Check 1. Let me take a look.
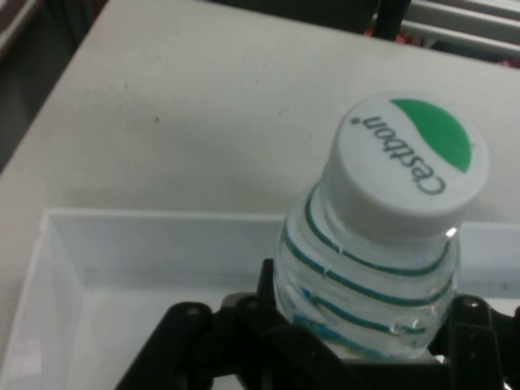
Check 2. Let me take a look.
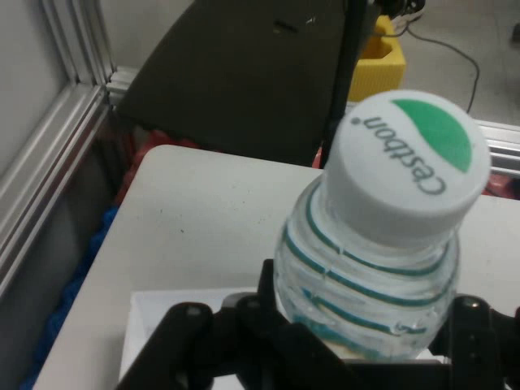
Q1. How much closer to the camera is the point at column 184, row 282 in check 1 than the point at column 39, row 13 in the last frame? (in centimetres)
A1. 35.4 centimetres

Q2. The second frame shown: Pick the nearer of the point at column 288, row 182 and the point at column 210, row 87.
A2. the point at column 288, row 182

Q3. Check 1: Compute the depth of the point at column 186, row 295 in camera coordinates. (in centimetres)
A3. 32.1 centimetres

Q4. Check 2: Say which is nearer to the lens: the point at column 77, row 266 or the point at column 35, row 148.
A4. the point at column 35, row 148

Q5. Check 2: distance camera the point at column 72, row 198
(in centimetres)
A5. 77.5 centimetres

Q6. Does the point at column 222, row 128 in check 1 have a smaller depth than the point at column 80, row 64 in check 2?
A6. yes

